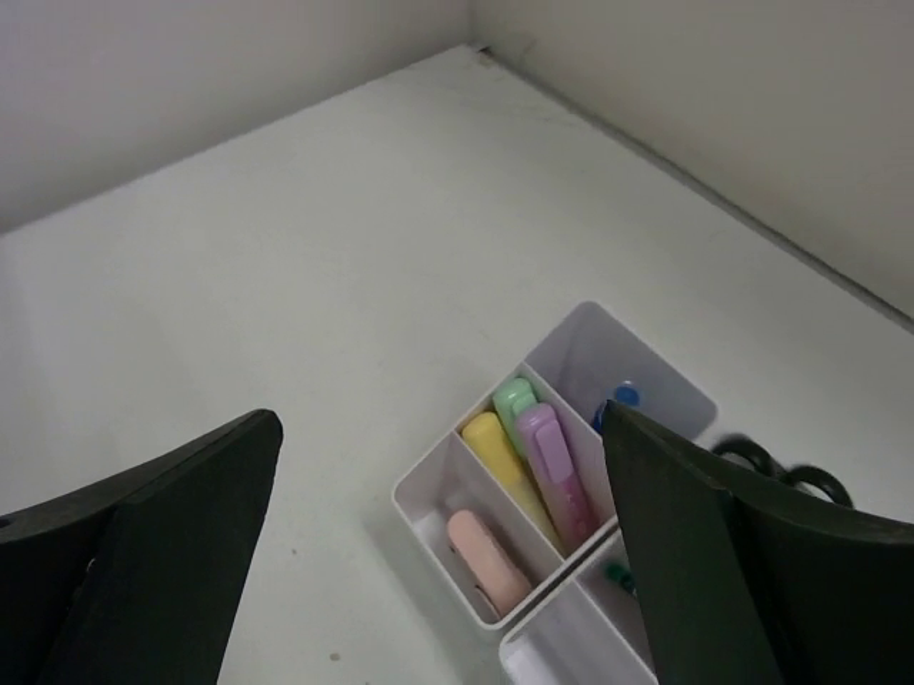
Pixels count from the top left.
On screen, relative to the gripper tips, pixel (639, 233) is higher.
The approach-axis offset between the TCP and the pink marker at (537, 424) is 3.0 inches.
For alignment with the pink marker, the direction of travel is right.
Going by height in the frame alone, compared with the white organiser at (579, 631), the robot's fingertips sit higher.
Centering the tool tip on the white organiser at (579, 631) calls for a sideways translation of 2.6 inches right.
